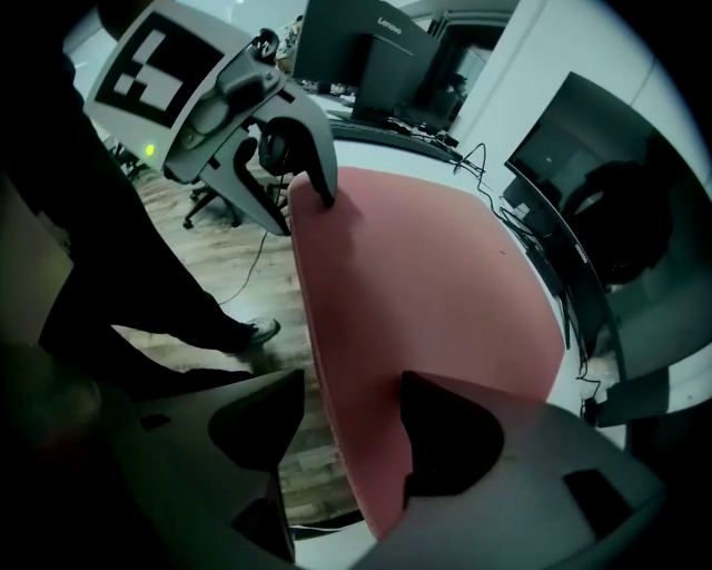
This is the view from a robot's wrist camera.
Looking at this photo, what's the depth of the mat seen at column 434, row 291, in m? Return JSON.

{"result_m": 0.143}

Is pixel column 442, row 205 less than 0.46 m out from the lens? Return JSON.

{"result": true}

